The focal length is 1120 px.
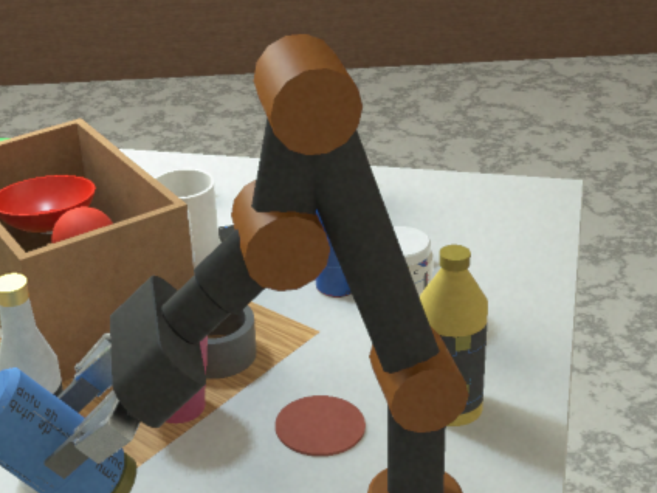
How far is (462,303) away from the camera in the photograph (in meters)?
1.108

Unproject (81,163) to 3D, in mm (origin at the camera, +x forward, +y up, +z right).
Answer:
(1477, 111, -330)

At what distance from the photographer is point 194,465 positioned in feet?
3.696

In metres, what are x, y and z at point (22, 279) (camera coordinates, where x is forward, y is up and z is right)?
(1.002, -0.031, -0.279)

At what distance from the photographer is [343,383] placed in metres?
1.239

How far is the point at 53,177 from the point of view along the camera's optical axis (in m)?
1.398

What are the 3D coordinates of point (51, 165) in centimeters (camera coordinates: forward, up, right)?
(145.3, 10.8, -36.4)

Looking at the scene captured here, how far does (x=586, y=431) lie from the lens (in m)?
2.492

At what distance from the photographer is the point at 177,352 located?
858 mm

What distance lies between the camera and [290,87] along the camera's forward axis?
776mm

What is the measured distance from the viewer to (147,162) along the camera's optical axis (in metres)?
1.726

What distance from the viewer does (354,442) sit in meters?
1.149
